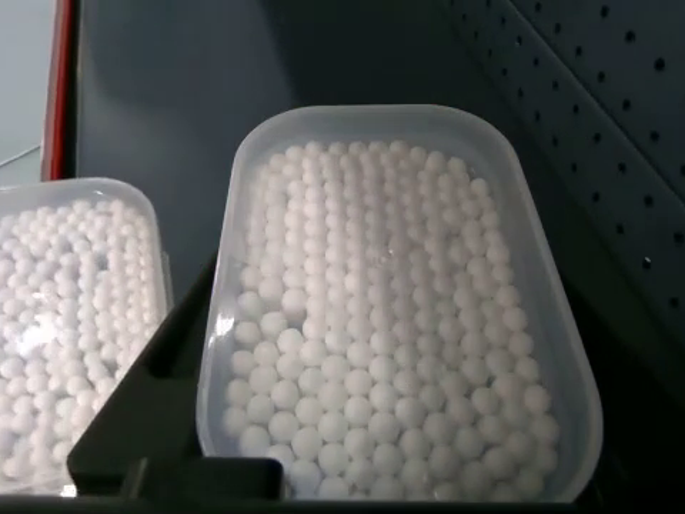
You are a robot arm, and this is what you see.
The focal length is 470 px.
From the camera's viewpoint, the farther of the spot at pixel (79, 27) and the spot at pixel (144, 244) is the spot at pixel (79, 27).
Seen from the camera, the spot at pixel (243, 42) lies further off than the spot at pixel (147, 162) by about 8 centimeters.
The camera sees the spot at pixel (598, 80) at a depth of 28 centimeters.
The spot at pixel (231, 92) has a depth from the camera of 30 centimeters.
Looking through the camera, the spot at pixel (231, 124) is about 28 centimeters away.
